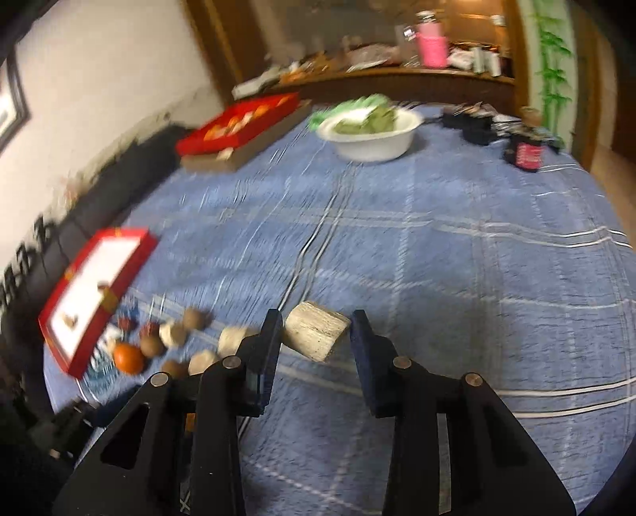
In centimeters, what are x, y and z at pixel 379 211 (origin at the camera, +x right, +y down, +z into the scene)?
(6.7, -4.9, 24.6)

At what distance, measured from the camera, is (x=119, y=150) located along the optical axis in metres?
0.996

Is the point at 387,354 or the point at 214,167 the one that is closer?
the point at 387,354

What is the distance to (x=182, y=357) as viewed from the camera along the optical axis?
18.4 cm

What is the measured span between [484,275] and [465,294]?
1.05 inches

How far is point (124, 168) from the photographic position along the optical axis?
0.937 meters

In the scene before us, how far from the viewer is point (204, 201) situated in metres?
0.376

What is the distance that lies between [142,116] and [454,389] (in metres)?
1.723

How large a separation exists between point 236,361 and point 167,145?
1428 millimetres

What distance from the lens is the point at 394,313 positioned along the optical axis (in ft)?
0.547

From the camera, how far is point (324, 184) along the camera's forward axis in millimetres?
307

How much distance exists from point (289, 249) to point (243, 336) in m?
0.105

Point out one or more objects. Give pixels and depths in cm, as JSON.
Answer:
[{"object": "pale cut chunk", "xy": [318, 335], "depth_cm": 10.6}]

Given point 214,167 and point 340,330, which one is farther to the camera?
point 214,167

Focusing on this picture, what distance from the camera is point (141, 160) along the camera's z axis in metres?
0.992

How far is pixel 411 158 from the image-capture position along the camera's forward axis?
11.92 inches

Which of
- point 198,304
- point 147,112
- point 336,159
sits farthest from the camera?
point 147,112

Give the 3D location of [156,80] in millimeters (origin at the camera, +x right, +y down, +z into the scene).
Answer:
(-991, -1121, 980)
